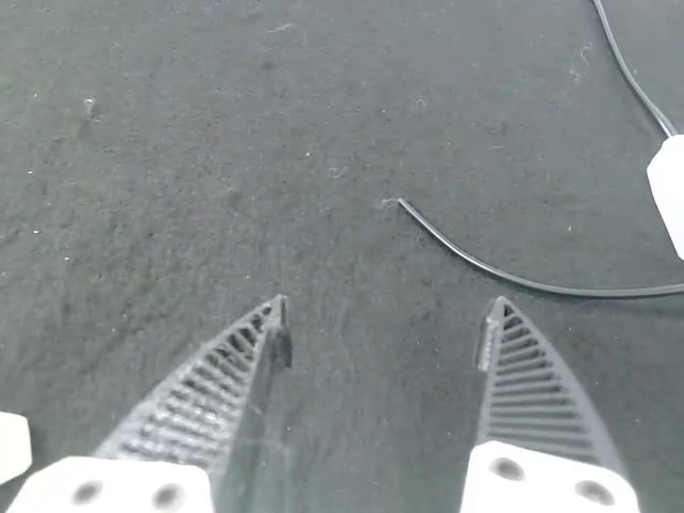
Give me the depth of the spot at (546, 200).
It's about 0.217m away.
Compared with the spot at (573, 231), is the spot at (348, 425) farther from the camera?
Nope
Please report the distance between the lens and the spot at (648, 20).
0.266m from the camera.
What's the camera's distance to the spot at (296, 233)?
Roughly 0.220m from the viewpoint.
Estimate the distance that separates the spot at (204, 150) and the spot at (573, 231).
I'd say 0.179m.
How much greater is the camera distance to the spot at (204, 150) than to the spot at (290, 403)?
The spot at (204, 150) is farther by 0.067m.
